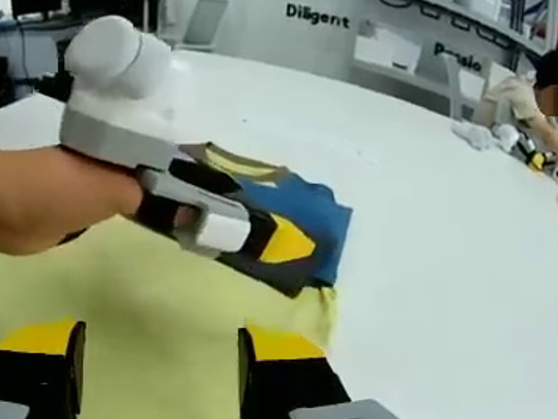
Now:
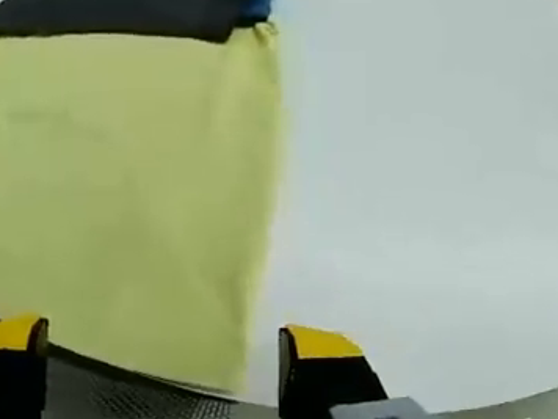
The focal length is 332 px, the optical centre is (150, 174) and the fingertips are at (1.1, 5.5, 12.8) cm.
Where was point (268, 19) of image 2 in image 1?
[333, 286]
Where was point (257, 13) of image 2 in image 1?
[325, 278]
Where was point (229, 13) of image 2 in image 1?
[303, 270]
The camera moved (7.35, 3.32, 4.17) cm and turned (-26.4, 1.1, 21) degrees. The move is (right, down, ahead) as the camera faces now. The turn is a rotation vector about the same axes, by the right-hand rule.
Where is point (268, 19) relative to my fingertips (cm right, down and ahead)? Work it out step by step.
Match in image 1: (333, 286)
Lens distortion: too large to triangulate
Depth by eye ≈ 22.1 cm
Right of the camera ≈ 9.0 cm
Down from the camera ≈ -11.8 cm
Offset = (right, down, depth) − fingertips = (9.0, -11.8, 22.1) − (1.1, 5.5, 12.8) = (7.9, -17.3, 9.3) cm
Between the fingers? no
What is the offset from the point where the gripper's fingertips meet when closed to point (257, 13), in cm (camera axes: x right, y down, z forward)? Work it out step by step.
Match in image 1: (325, 278)
Lens distortion: too large to triangulate
Depth by eye ≈ 22.3 cm
Right of the camera ≈ 8.2 cm
Down from the camera ≈ -12.3 cm
Offset = (right, down, depth) − fingertips = (8.2, -12.3, 22.3) − (1.1, 5.5, 12.8) = (7.1, -17.8, 9.5) cm
Between the fingers? no
